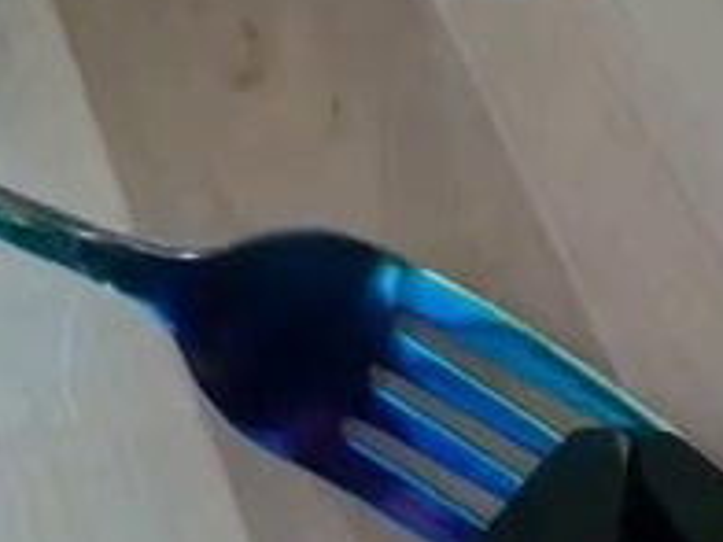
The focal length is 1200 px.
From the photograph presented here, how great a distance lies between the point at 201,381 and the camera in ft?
0.45

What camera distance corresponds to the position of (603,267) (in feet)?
0.38

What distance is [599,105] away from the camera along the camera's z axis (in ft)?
0.39

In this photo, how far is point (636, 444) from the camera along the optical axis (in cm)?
9.9

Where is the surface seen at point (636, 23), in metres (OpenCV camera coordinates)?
(0.028, -0.025, 0.117)

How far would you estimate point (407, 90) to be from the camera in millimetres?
129

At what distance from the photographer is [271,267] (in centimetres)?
13.2

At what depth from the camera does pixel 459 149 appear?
125 mm

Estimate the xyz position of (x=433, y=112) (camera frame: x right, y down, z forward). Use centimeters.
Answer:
(0.8, -1.7, 12.7)

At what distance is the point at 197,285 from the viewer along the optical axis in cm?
13.7

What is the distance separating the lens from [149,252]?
0.14m

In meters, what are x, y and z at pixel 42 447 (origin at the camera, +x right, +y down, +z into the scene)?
(-0.037, 0.021, 0.146)

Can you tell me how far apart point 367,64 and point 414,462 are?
0.142ft

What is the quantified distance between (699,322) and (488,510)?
2.7 cm

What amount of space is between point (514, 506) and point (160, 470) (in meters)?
0.06

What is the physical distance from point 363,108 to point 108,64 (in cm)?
3.6
